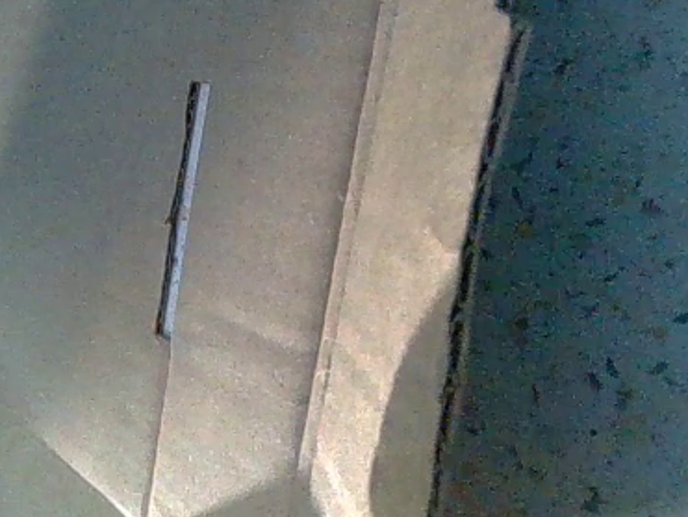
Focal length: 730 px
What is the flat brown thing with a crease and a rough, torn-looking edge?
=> Cardboard
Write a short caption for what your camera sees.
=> A piece of brown cardboard with a narrow slot lies on a dark speckled surface.
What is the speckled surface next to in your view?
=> The brown cardboard
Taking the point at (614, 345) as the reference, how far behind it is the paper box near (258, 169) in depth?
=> Approximately 0.042 metres
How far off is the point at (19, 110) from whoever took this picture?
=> Approximately 0.216 metres
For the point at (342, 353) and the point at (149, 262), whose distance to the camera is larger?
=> The point at (149, 262)
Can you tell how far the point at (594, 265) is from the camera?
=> Approximately 0.099 metres
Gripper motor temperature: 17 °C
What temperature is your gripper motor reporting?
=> 17 °C
